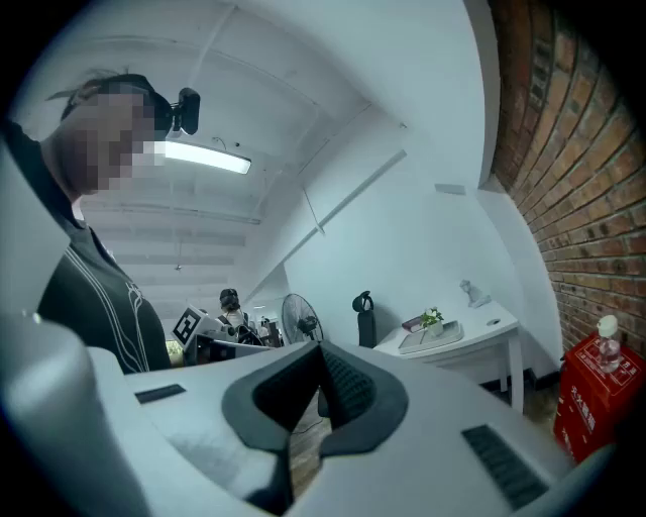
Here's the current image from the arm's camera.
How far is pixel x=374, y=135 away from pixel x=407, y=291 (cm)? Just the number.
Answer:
154
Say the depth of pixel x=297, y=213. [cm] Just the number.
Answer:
210
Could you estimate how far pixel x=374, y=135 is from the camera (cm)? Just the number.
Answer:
126
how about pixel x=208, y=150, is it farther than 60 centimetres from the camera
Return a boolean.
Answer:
true
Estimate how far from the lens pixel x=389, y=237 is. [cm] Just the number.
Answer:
126
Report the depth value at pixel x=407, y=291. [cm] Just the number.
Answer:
114
